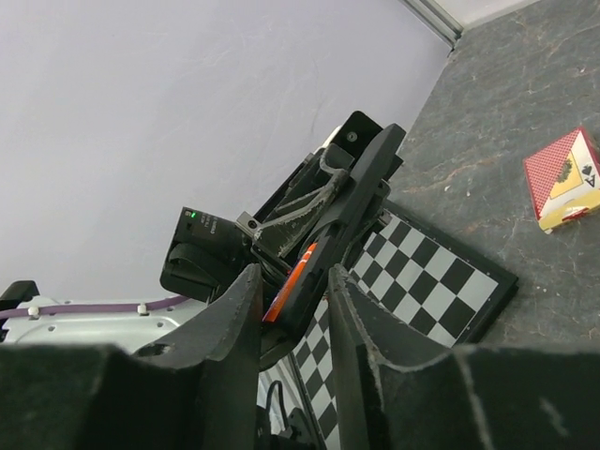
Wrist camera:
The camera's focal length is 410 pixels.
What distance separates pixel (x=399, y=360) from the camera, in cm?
Around 6.5 centimeters
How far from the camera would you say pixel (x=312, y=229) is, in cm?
Around 21.3 centimeters
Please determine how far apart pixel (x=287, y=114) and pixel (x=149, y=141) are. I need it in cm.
Around 24.9 centimeters
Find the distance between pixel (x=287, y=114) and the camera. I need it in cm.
Around 75.4 centimeters
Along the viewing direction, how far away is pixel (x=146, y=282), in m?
Around 0.720 meters
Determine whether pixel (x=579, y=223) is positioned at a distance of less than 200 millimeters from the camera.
No
